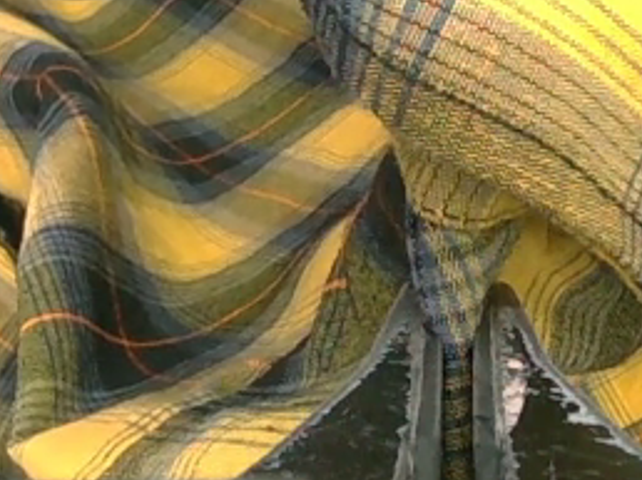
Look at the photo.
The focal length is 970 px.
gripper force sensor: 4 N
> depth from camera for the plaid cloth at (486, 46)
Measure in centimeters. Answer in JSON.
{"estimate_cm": 10.1}
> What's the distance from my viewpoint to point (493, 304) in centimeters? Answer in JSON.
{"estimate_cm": 12.4}
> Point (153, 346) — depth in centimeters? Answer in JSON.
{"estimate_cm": 30.1}
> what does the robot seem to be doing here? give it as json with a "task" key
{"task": "gripping and handling fabric"}
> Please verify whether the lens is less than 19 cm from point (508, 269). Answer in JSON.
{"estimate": true}
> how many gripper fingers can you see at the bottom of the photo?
two fingers
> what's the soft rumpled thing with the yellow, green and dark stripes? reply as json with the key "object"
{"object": "plaid cloth"}
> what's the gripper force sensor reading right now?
4 N
